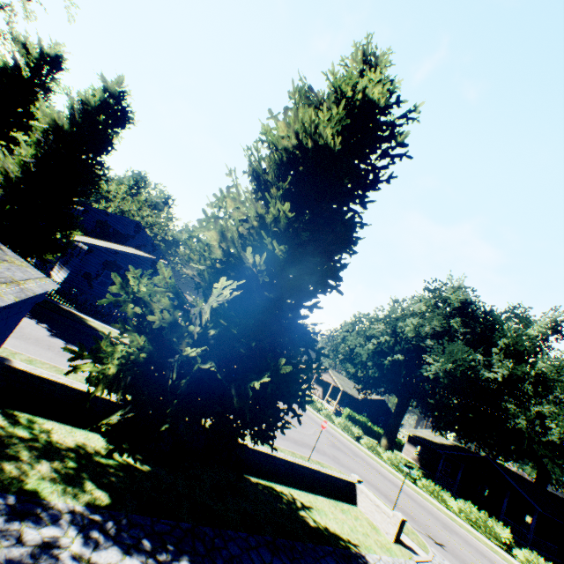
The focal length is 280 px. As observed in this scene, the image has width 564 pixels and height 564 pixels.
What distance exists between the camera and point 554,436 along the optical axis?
37500 mm

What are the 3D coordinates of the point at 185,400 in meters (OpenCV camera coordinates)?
(-2.38, 2.92, 6.96)

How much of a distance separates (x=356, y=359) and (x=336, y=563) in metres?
30.7

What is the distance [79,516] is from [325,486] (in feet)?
35.6

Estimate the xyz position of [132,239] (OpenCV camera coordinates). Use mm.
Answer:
(-18605, -5324, 35125)

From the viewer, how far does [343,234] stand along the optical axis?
849 cm

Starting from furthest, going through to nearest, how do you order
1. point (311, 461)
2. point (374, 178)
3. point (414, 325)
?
point (414, 325), point (311, 461), point (374, 178)

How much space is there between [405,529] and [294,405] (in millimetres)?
21399

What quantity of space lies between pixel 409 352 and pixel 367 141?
29.8 meters

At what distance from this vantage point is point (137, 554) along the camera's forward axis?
5.11m

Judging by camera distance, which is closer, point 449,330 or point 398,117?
point 398,117

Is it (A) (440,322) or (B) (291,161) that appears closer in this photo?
(B) (291,161)

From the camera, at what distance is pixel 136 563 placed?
195 inches

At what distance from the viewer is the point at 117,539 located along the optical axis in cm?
519

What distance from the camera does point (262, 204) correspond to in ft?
34.8

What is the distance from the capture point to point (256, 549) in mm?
6906

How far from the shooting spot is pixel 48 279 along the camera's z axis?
16.2 feet

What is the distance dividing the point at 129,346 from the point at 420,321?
1499 inches

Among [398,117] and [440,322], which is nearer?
[398,117]

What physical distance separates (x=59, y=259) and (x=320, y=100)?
28.0 metres

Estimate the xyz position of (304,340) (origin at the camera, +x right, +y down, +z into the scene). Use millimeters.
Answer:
(763, 1989, 9570)

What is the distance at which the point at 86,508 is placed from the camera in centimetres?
548

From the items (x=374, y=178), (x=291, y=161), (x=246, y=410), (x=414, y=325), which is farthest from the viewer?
(x=414, y=325)
